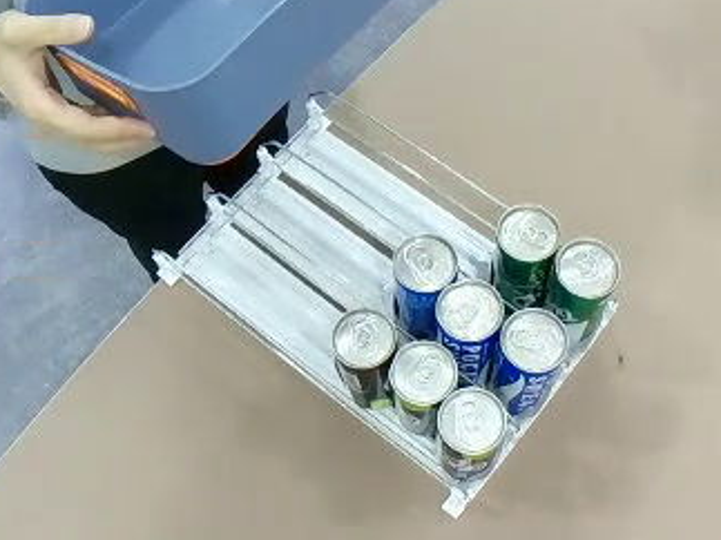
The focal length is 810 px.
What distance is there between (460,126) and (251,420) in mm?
376

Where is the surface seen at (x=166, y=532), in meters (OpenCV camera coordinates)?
(-0.179, 0.236, 0.690)

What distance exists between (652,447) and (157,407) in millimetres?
463

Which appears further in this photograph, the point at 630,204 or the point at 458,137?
the point at 458,137

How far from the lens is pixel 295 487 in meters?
0.698

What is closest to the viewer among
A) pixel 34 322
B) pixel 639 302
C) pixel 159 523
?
pixel 159 523

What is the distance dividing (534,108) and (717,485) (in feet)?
1.429

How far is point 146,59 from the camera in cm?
64.3

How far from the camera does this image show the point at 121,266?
1832 millimetres

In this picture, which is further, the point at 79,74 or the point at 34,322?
the point at 34,322

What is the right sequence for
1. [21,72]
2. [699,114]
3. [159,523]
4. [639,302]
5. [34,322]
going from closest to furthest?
[21,72] < [159,523] < [639,302] < [699,114] < [34,322]

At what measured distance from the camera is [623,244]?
0.769m

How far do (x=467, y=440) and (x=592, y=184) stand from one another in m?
0.348

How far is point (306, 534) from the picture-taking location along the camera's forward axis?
0.680 metres

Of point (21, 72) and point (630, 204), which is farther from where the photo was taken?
point (630, 204)

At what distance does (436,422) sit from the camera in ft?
2.086

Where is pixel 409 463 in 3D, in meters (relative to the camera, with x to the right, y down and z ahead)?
(0.043, 0.171, 0.699)

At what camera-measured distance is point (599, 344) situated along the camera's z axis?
2.390 feet

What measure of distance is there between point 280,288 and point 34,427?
283mm

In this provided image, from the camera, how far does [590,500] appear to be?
668mm

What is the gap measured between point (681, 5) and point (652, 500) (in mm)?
599

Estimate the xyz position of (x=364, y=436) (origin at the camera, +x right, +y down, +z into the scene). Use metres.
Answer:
(0.003, 0.149, 0.712)

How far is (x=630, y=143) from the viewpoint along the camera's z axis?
818 mm
